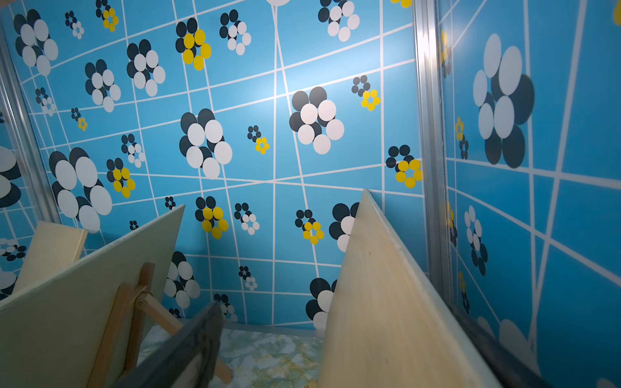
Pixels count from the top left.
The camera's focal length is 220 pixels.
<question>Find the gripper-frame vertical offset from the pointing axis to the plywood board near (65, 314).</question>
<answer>down: 13.8 centimeters</answer>
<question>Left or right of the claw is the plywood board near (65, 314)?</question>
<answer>left</answer>
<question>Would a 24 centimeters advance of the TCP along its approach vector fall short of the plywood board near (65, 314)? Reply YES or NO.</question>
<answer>NO</answer>
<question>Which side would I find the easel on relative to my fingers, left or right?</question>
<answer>left</answer>
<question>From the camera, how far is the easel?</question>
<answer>35.6 centimeters</answer>
